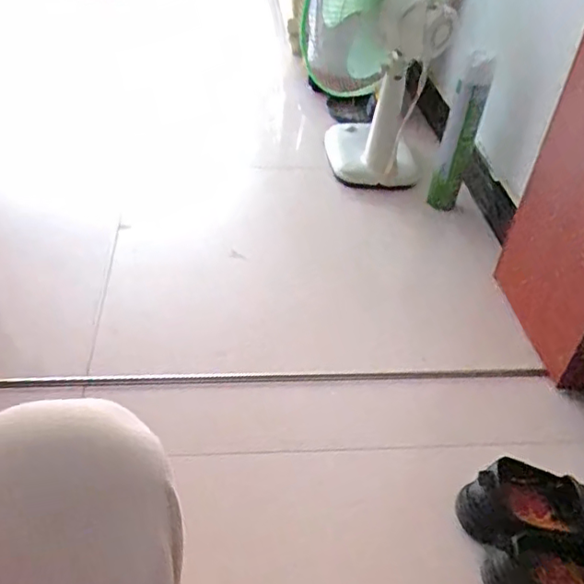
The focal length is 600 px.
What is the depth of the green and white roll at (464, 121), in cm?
128.8
